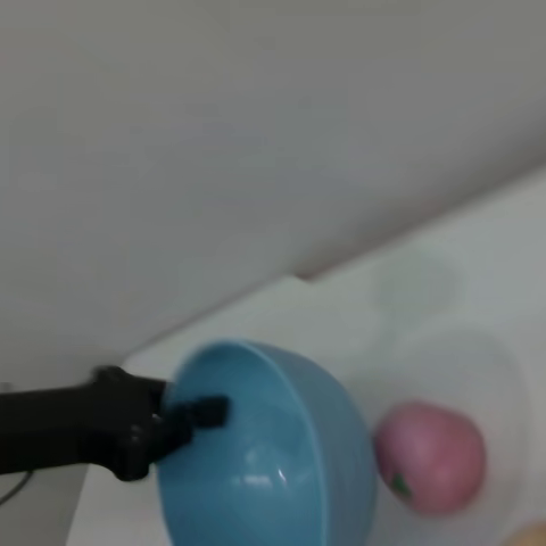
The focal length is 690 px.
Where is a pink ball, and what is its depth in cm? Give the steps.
Pixel: (431, 456)
Edge pixels: (430, 404), (430, 515)
Size in the image = 515 - 404 = 111 px
Actual size ≈ 5.9 cm
Distance = focal length × actual size / size in the image = 690 × 5.9 / 111 = 36.7 cm
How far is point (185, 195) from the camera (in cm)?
59.5
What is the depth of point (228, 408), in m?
0.453
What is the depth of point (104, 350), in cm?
91.2
